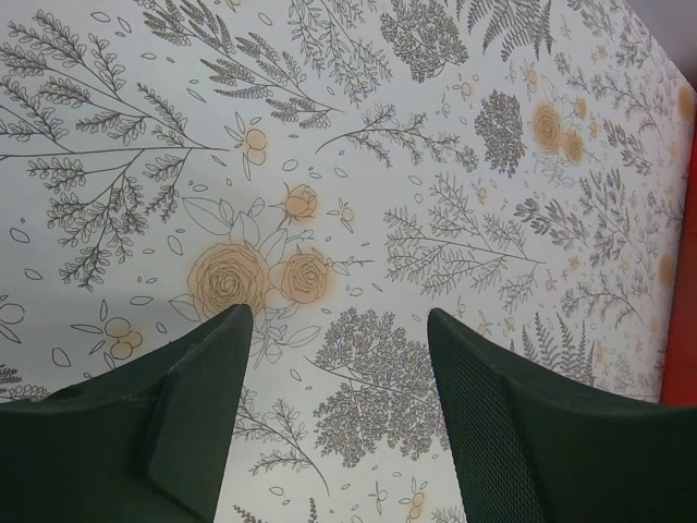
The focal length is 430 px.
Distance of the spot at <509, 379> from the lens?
0.083 m
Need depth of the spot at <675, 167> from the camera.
0.483 m
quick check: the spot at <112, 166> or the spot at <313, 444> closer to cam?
the spot at <112, 166>
